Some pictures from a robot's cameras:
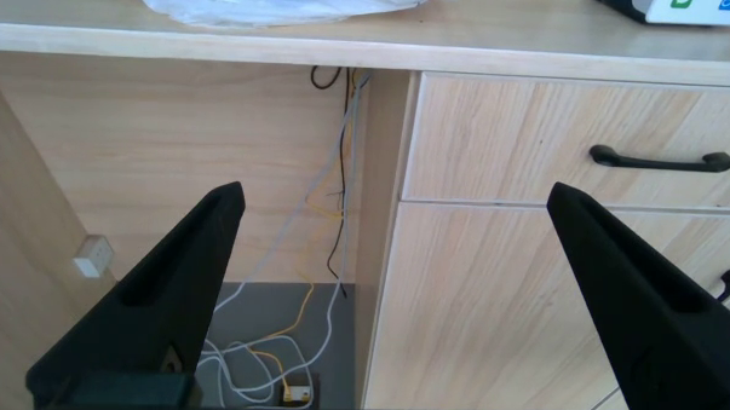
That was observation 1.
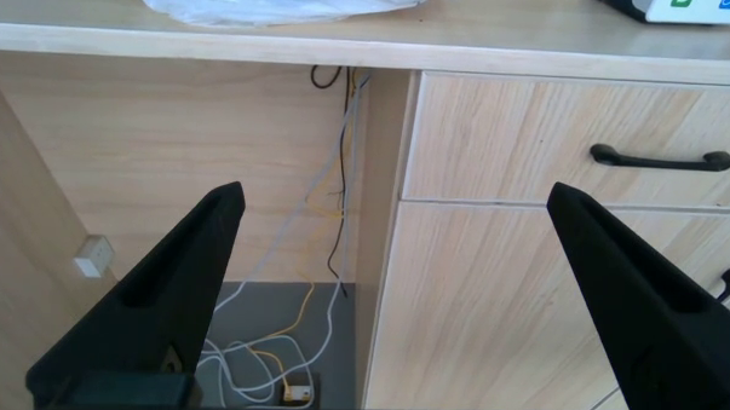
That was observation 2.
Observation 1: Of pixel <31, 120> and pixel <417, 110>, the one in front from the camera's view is pixel <417, 110>.
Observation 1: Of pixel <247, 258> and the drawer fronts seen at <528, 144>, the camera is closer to the drawer fronts seen at <528, 144>.
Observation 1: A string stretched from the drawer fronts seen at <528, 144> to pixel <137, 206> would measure one hundred four centimetres.
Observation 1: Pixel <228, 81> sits eighty-four centimetres from the camera.
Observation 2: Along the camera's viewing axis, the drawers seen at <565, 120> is thirty-two centimetres out.
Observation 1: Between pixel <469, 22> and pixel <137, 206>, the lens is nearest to pixel <469, 22>.
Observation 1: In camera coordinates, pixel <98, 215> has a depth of one hundred nine centimetres.
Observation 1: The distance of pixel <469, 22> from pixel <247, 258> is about one hundred four centimetres.
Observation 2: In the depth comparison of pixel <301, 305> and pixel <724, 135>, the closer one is pixel <724, 135>.
